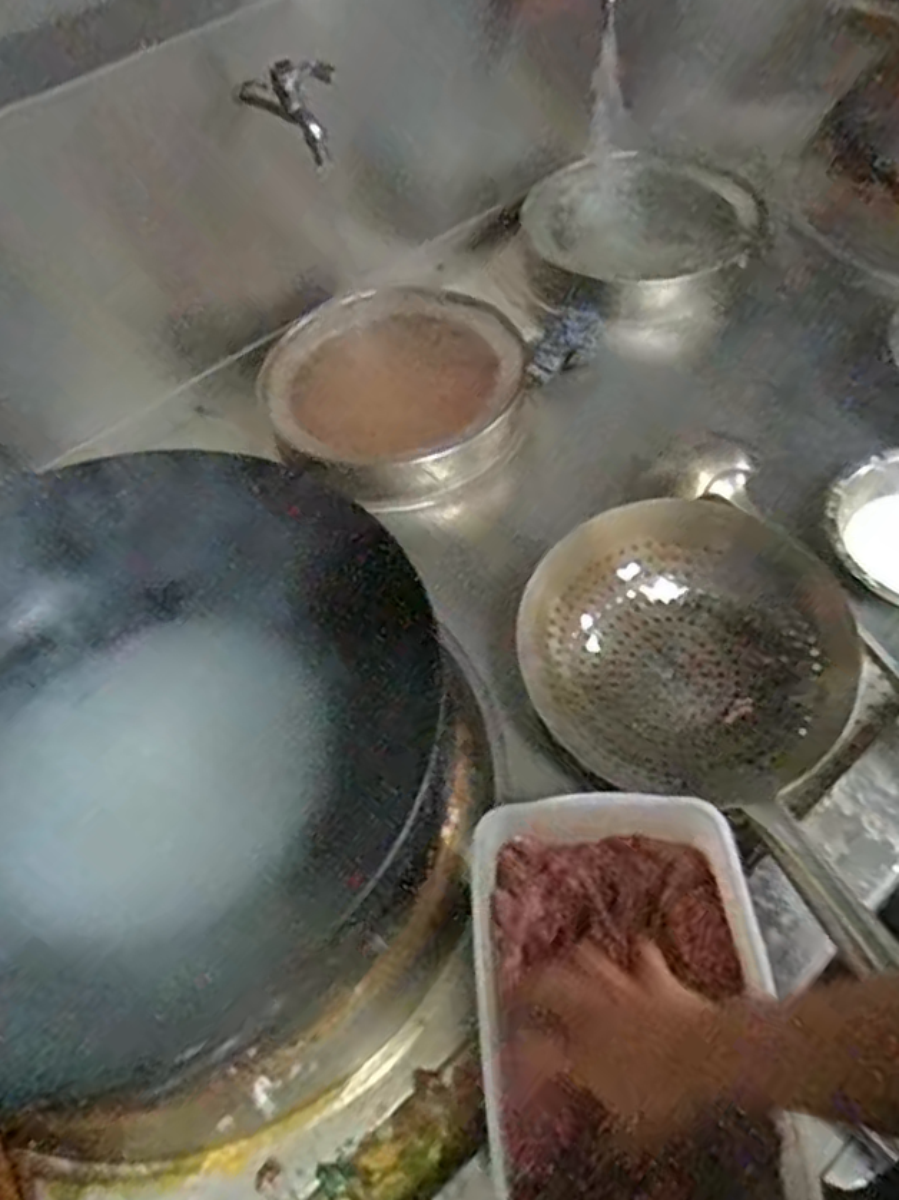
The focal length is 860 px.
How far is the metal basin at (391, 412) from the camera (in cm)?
100.0
